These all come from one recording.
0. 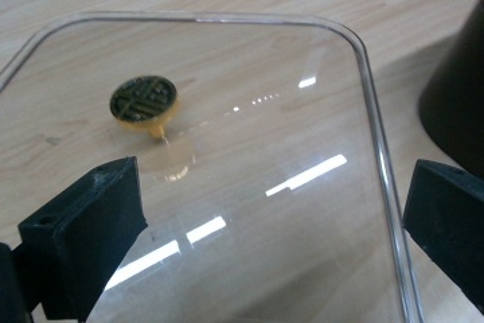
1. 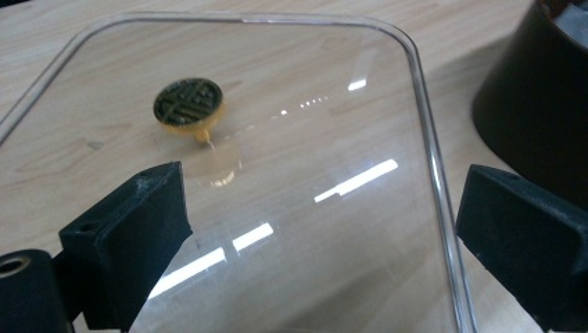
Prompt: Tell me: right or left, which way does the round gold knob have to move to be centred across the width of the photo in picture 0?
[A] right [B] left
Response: A

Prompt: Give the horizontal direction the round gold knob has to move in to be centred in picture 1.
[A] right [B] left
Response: A

